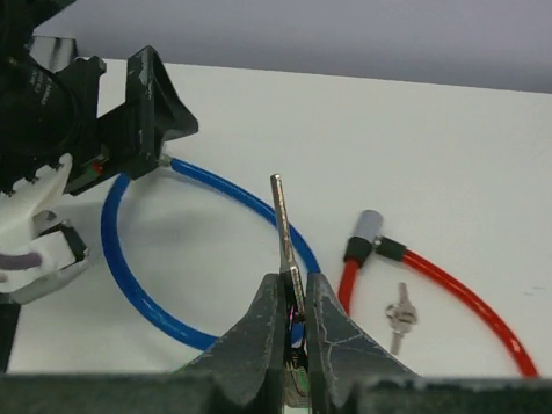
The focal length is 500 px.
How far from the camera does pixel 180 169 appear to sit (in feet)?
1.612

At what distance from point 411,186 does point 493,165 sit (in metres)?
0.124

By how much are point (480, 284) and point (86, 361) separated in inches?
13.75

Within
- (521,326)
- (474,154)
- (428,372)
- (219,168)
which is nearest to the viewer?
(428,372)

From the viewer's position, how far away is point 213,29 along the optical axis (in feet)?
2.075

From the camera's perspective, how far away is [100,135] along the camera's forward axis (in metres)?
0.319

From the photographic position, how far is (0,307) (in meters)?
0.383

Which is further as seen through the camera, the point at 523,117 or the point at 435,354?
the point at 523,117

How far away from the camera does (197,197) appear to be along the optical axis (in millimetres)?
485

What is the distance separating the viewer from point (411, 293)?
0.447m

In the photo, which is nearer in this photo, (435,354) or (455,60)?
(435,354)

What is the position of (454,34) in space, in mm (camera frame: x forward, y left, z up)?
(668, -240, 232)

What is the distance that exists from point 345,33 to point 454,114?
17.6 centimetres

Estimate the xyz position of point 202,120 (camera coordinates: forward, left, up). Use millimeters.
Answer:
(559, 80, 95)

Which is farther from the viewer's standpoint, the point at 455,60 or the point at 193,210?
the point at 455,60

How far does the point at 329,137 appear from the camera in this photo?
57.2cm

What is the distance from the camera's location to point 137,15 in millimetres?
610

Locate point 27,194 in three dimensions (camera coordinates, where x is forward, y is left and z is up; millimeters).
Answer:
(291, 140, 7)

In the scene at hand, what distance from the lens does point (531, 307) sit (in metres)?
0.456

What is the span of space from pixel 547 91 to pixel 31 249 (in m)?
0.760

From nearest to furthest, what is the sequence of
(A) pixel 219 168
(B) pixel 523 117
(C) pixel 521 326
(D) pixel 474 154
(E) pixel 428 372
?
(E) pixel 428 372
(C) pixel 521 326
(A) pixel 219 168
(D) pixel 474 154
(B) pixel 523 117

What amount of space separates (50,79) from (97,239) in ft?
0.552

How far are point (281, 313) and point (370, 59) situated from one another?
2.073 feet
